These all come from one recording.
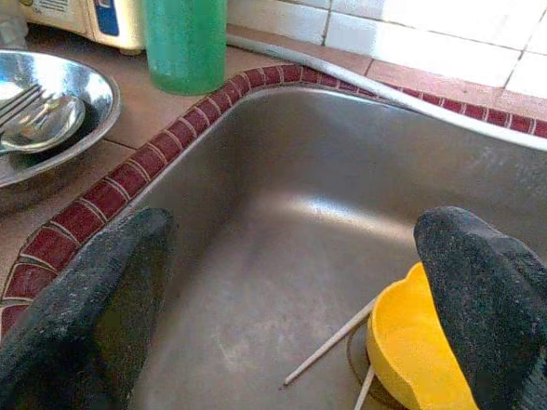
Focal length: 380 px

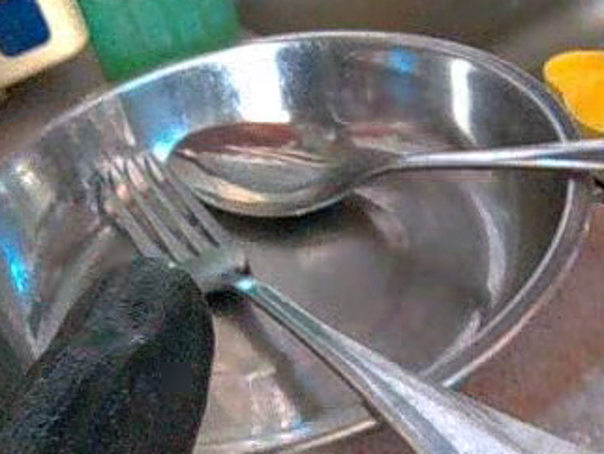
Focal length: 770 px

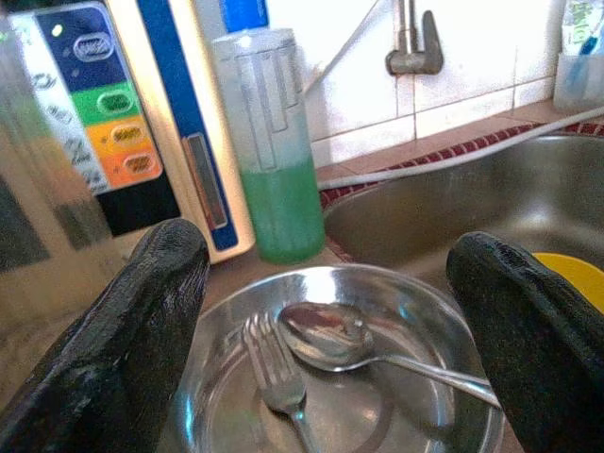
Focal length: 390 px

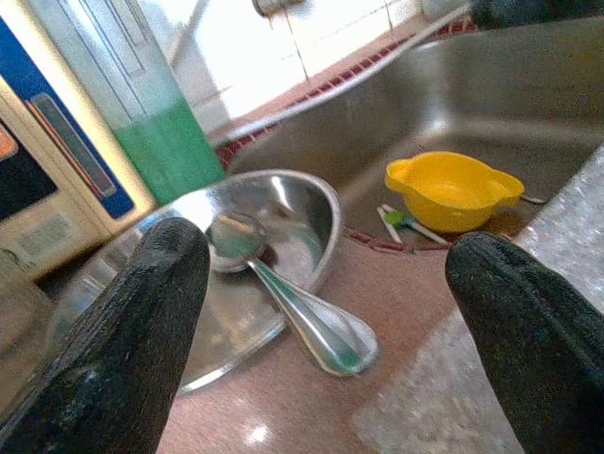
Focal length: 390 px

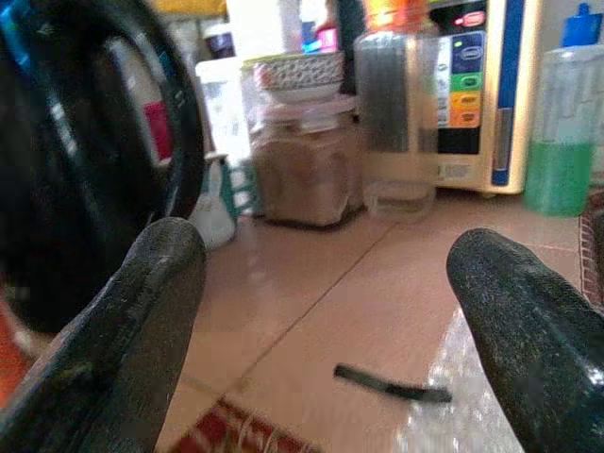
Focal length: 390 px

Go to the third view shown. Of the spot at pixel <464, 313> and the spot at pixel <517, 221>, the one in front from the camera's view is the spot at pixel <464, 313>.
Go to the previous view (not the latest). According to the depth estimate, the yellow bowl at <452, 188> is 43 cm from the camera.
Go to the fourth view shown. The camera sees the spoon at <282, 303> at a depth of 14 cm.
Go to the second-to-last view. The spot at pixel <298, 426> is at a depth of 14 cm.
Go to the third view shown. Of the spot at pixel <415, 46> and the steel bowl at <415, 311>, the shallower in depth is the steel bowl at <415, 311>.
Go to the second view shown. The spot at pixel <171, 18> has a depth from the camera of 30 cm.
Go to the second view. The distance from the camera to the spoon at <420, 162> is 20 cm.
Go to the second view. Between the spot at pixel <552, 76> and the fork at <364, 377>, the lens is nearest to the fork at <364, 377>.
